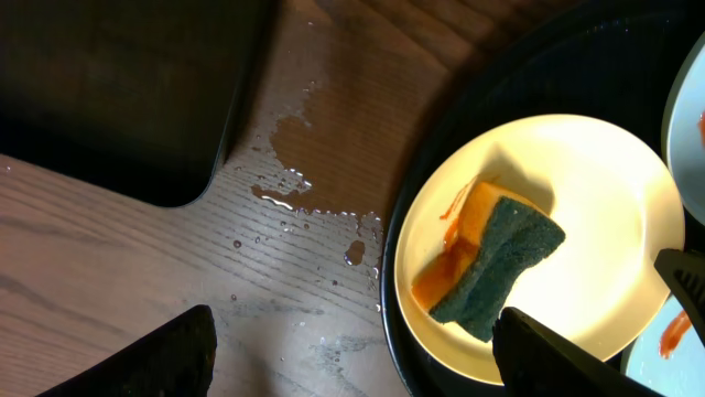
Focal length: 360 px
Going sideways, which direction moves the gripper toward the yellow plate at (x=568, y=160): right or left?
right
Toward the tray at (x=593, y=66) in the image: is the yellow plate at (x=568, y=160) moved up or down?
up
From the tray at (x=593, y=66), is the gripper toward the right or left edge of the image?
left
